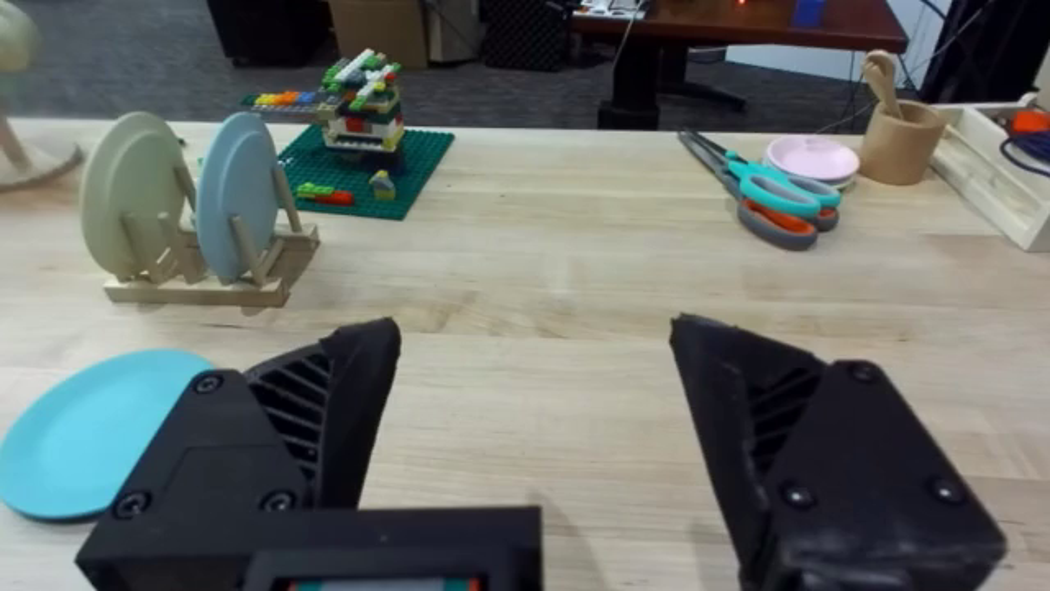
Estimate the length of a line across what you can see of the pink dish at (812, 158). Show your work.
Real size ≈ 7.7 cm
Edges: (769, 144), (857, 170)
Size in the image = sqrt((857 - 769)^2 + (170 - 144)^2) = 92 px
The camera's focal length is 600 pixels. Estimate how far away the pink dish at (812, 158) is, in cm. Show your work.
Depth = focal length * real size / size in the image = 600 * 7.7 / 92 = 50.2 cm
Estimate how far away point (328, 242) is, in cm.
48.7
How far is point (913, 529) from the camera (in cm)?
9.9
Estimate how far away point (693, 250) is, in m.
0.473
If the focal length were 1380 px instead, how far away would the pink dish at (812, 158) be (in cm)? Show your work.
Depth = focal length * real size / size in the image = 1380 * 7.7 / 92 = 115.5 cm
